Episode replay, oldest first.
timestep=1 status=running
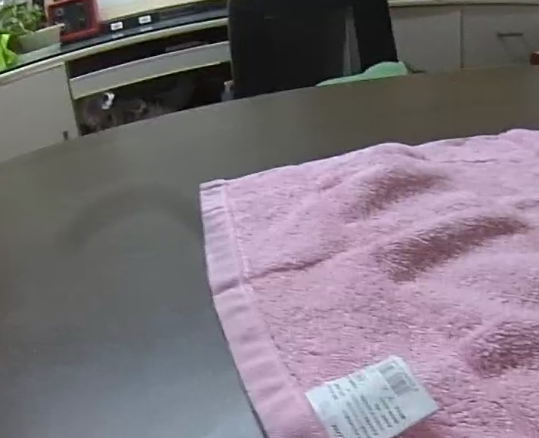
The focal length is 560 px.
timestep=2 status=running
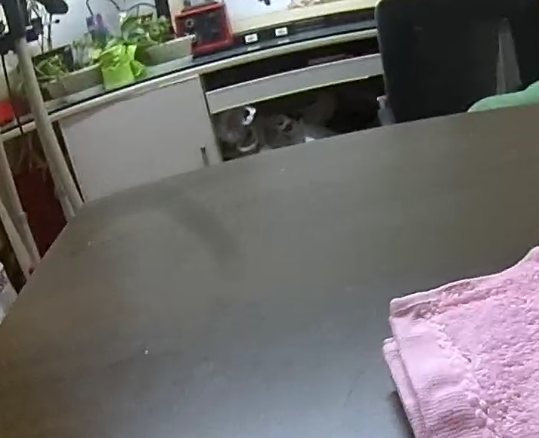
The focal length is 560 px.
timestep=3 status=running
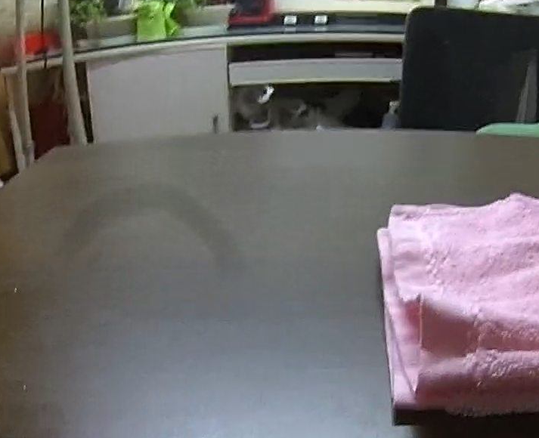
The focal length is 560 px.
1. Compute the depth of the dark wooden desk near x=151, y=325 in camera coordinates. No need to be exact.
About 26 cm.
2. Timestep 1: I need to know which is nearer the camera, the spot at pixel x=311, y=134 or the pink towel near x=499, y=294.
The pink towel near x=499, y=294 is in front.
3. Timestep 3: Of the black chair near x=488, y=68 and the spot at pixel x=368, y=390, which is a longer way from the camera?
My answer is the black chair near x=488, y=68.
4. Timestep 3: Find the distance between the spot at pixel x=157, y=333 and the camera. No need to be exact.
Maybe 26 cm.
